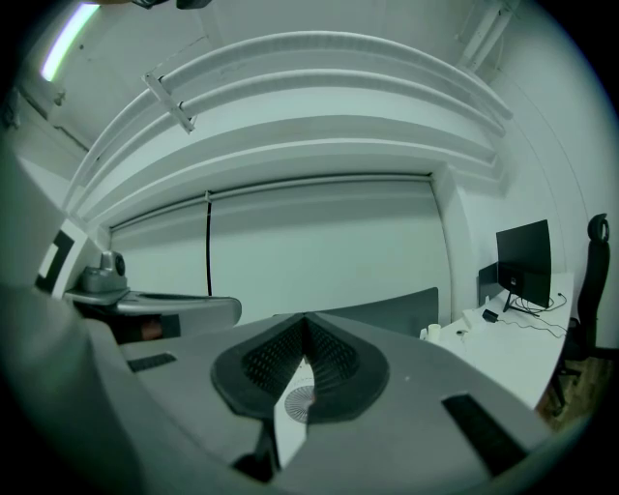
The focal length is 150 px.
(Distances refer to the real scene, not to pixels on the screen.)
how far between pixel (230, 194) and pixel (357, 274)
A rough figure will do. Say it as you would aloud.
Nine hundred ninety-four millimetres.

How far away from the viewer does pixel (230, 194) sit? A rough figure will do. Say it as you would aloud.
Nine hundred twenty-eight millimetres.

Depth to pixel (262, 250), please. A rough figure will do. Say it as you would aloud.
Eight hundred seventy-five millimetres.

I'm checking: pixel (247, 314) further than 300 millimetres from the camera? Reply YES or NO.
YES.

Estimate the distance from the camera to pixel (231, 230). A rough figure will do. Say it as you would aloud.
Nine hundred three millimetres.

